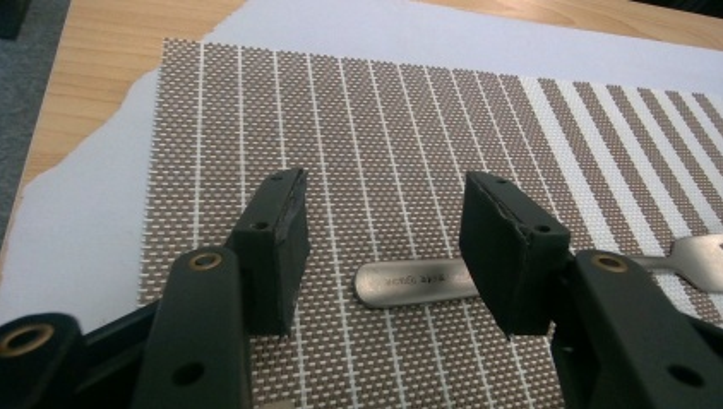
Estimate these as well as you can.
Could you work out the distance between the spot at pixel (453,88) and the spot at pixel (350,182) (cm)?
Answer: 7.1 cm
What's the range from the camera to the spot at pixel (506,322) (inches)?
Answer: 3.1 in
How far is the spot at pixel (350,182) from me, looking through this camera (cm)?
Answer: 12.3 cm
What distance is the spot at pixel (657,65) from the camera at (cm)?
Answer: 22.0 cm
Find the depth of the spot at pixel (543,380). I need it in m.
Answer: 0.110 m
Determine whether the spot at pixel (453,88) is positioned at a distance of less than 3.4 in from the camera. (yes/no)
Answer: No
